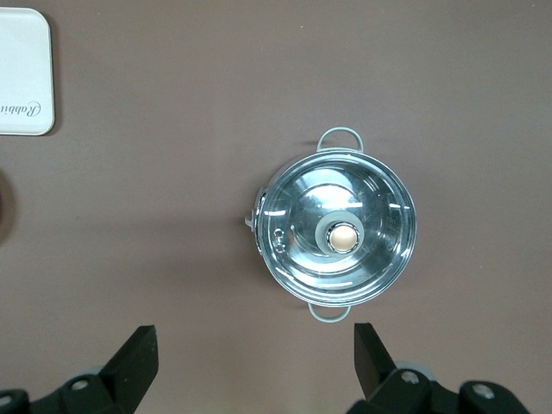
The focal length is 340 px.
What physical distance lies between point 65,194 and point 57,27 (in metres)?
0.304

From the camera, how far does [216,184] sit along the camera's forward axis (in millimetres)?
633

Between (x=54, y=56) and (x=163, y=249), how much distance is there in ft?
1.334

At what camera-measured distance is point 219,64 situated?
607 millimetres

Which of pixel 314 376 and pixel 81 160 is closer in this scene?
pixel 81 160

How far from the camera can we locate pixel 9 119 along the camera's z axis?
61.4 centimetres

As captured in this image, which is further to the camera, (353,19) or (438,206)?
(438,206)

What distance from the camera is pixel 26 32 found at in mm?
595

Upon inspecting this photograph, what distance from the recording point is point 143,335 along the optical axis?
139 mm

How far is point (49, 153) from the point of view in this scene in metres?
0.626

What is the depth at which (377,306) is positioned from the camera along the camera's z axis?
2.167ft

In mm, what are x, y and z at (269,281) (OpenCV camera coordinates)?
(-17, 144, 655)

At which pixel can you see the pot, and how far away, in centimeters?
(341, 226), 46.1 centimeters

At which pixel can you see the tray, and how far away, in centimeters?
(21, 72), 60.4 centimeters

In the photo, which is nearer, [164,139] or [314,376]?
[164,139]

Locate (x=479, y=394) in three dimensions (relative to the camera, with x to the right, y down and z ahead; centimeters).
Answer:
(5.7, 5.2, 9.3)

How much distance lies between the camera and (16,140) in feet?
2.045

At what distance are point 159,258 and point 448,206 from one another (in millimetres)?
567

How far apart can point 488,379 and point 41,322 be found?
916 mm
